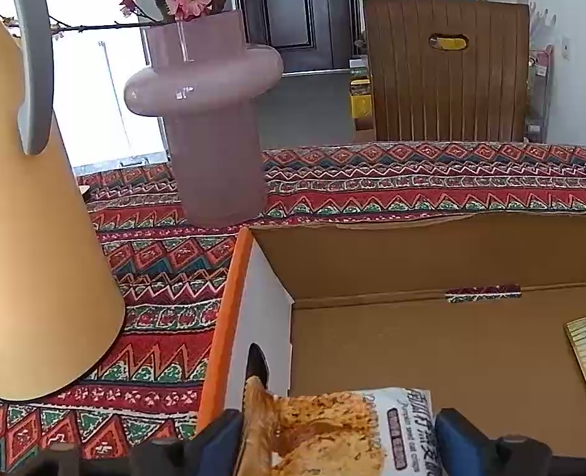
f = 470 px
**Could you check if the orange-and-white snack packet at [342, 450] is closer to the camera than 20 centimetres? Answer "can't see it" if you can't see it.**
yep

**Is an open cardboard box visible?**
yep

